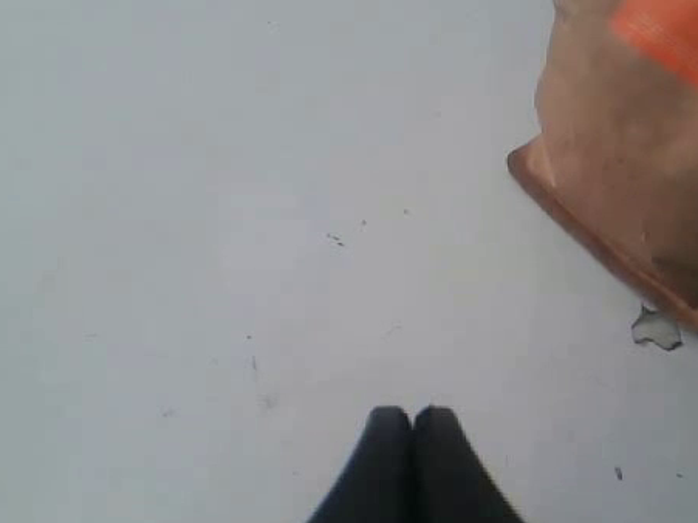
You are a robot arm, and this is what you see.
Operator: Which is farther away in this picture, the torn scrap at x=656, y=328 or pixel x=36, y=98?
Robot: pixel x=36, y=98
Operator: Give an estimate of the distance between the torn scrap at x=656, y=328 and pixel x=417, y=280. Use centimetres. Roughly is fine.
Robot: 10
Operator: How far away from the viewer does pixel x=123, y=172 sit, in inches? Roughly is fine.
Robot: 14
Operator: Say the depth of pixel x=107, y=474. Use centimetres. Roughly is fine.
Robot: 26
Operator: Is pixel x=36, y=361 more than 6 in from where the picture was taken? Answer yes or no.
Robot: yes
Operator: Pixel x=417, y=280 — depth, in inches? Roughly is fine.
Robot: 12
